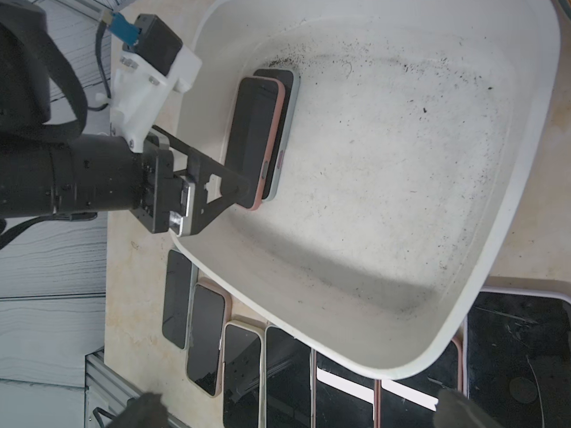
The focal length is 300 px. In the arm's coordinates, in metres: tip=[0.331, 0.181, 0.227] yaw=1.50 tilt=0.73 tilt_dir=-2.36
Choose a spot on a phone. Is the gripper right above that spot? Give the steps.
Phone: at (259, 106)
Where the gripper would land: (432, 282)
Gap right in the image ~ -0.192 m
Gap up in the image ~ 0.178 m
Image right, in the arm's axes = (cos(yaw), sin(yaw)) = (cos(1.50), sin(1.50)) = (0.071, 0.997)
Image up, in the arm's axes = (-sin(yaw), cos(yaw)) = (-0.997, 0.071)
Move = gap right * image right + gap up * image up = -0.192 * (0.071, 0.997) + 0.178 * (-0.997, 0.071) = (-0.191, -0.179) m
Goal = tip + move = (0.331, 0.181) + (-0.191, -0.179) = (0.140, 0.002) m
Length of the move = sqrt((-0.191)**2 + (-0.179)**2) = 0.262 m
Lined up (within 0.02 m)? 0.262 >= 0.02, so no
